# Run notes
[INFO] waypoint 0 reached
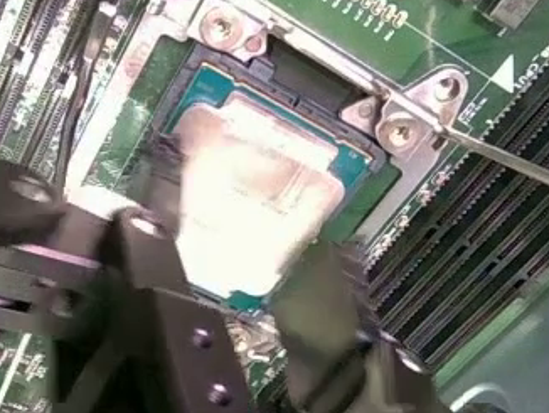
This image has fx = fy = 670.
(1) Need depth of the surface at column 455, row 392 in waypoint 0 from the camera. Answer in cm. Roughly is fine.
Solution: 20
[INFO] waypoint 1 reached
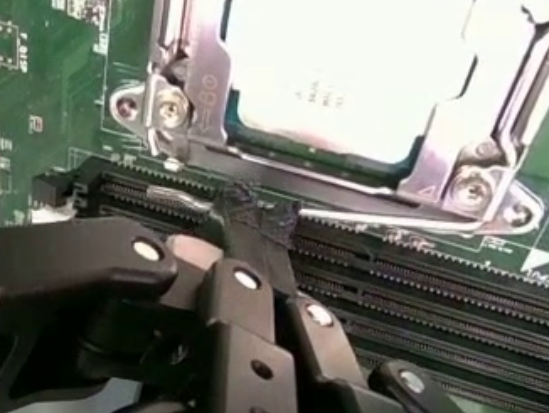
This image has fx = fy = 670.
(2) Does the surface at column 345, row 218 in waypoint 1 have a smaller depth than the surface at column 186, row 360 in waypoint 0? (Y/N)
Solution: N
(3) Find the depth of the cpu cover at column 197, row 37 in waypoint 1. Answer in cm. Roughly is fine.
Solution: 15
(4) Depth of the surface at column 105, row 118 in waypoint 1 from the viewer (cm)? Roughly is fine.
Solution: 17
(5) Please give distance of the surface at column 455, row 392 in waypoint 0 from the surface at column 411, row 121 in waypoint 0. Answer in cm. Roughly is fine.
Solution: 9
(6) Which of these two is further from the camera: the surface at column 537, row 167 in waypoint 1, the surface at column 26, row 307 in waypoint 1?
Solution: surface at column 537, row 167 in waypoint 1
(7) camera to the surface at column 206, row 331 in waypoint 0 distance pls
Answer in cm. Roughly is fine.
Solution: 9
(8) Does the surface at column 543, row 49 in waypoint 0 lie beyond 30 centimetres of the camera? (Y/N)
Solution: N
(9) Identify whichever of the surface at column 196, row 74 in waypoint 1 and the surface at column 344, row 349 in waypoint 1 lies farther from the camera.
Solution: surface at column 196, row 74 in waypoint 1
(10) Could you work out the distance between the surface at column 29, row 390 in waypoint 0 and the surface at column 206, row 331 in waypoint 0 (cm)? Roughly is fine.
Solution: 13
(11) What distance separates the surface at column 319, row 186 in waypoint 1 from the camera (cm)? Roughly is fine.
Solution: 16
